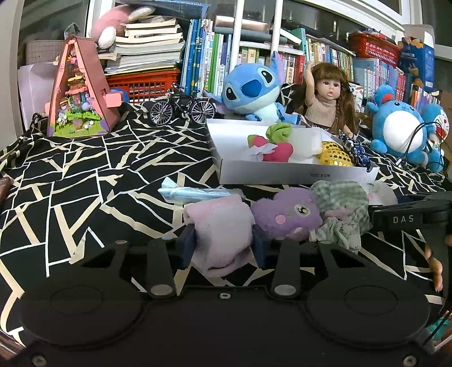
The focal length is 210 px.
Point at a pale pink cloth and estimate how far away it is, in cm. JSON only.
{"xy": [220, 226], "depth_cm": 13.1}
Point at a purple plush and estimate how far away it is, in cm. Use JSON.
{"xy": [285, 214], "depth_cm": 18.8}
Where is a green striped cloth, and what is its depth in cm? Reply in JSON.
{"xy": [341, 206], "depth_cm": 17.6}
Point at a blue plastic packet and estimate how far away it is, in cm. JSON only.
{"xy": [194, 193], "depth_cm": 21.3}
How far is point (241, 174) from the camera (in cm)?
27.6
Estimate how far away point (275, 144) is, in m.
0.332
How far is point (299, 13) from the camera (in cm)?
67.2
